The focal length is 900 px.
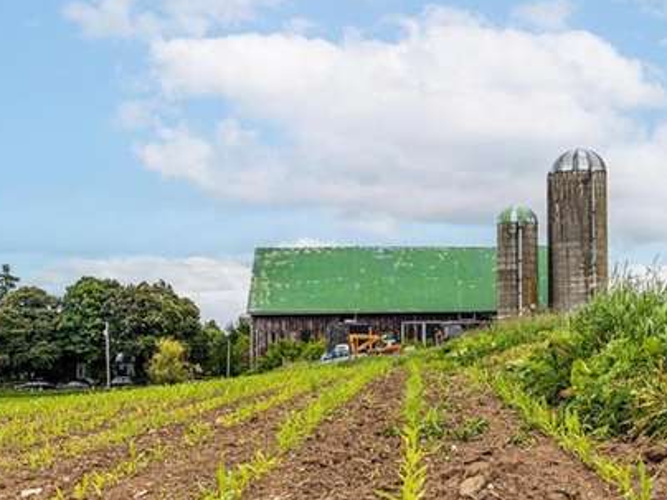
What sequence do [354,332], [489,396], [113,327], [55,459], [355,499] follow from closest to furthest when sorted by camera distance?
1. [355,499]
2. [55,459]
3. [489,396]
4. [354,332]
5. [113,327]

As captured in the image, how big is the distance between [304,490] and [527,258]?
17.8 meters

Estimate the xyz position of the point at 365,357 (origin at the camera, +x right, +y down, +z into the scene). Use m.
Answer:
(0.98, 3.25, 26.89)

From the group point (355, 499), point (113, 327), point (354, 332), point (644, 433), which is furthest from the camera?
point (113, 327)

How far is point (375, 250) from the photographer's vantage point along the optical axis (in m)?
39.1

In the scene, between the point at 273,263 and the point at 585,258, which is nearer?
the point at 585,258

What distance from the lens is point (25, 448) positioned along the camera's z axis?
29.9 feet

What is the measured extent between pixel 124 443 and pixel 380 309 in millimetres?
27986

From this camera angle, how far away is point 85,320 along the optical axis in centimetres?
5122

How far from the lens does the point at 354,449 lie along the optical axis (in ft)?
19.4

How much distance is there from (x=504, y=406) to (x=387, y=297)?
92.8ft

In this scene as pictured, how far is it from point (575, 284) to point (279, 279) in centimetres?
2053

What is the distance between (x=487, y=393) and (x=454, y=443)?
12.0ft

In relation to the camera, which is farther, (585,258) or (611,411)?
(585,258)

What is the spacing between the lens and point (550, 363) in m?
8.16

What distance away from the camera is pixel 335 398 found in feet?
31.9

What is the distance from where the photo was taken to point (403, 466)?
4955 mm

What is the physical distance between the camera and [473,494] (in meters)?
4.18

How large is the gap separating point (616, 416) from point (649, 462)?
1.07m

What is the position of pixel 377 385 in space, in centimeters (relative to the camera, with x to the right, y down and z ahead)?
(64, 196, 1288)

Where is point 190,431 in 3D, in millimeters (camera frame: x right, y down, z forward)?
(-1313, 1678, 8274)

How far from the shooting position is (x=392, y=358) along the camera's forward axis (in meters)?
22.7

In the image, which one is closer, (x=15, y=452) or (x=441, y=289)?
(x=15, y=452)
